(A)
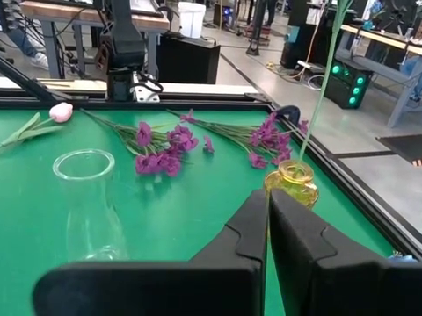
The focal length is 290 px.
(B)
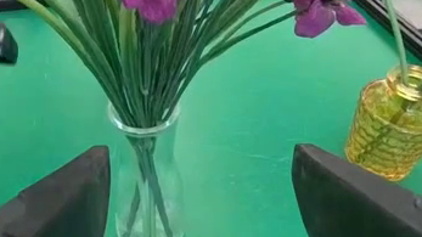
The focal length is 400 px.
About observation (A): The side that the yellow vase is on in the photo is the right.
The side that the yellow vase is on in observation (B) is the right.
